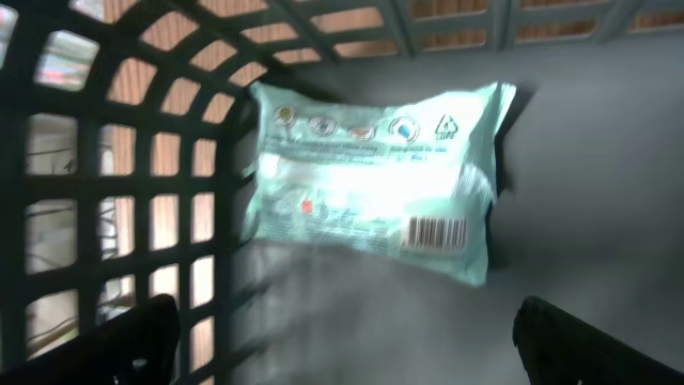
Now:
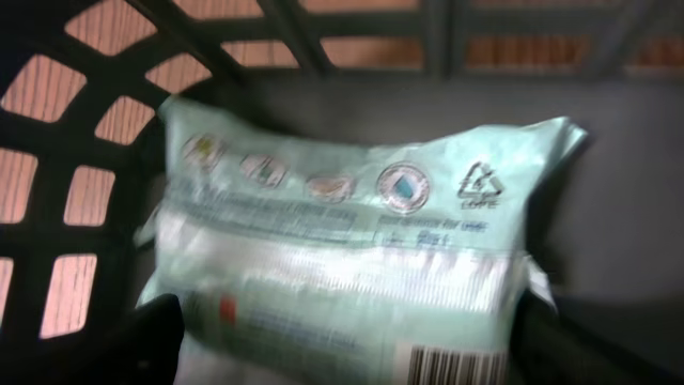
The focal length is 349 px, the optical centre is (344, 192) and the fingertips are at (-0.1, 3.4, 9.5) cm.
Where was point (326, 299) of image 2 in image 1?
[362, 196]
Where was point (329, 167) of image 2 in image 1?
[360, 121]
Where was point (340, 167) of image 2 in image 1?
[367, 120]
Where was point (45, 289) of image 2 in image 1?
[192, 213]
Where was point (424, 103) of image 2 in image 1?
[403, 74]
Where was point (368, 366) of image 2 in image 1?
[386, 231]
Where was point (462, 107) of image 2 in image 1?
[427, 74]
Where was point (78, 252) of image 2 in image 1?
[204, 191]
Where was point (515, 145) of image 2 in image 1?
[466, 103]
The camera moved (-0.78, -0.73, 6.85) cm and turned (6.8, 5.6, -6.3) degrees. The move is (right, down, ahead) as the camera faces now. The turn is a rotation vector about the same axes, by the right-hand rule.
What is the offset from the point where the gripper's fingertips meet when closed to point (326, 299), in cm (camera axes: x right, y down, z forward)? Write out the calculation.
In image 1: (362, 196)
Lens distortion: small
Corrected for the turn = (362, 196) rotated by (-6.8, -5.6, 6.3) degrees = (325, 238)
Shift in y = 238 - 299 = -61 px
Pixels from centre = 238 - 192 = 46 px
Depth = (focal length × move down - pixels from centre × move ahead) / shift = (349 × (-0.73) - 46 × 6.85) / (-61) = (-254.77 - 315.1) / (-61) = -569.87 / (-61) = 9.3 cm
Right of the camera = (x - centre x) × depth / focal length = (326 - 344) × 9.3 / 349 = -0.5 cm
Down from the camera = (y - centre y) × depth / focal length = (299 - 192) × 9.3 / 349 = 2.9 cm
Offset = (right, down, depth) - fingertips = (-0.5, 2.9, 9.3) - (-0.1, 3.4, 9.5) = (-0.4, -0.5, -0.2) cm
Between the fingers? yes
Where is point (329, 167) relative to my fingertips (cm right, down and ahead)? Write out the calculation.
In image 1: (360, 121)
Lens distortion: small
Corrected for the turn = (360, 121) rotated by (-6.8, -5.6, 6.3) degrees = (331, 164)
Shift in y = 164 - 167 = -3 px, too small to triangulate
Depth ≈ 10.1 cm
Right of the camera = (x - centre x) × depth / focal length = (329 - 344) × 10.1 / 349 = -0.4 cm
Down from the camera = (y - centre y) × depth / focal length = (167 - 192) × 10.1 / 349 = -0.7 cm
Offset = (right, down, depth) - fingertips = (-0.4, -0.7, 10.1) - (-0.1, 3.4, 9.5) = (-0.3, -4.1, 0.6) cm
Between the fingers? no
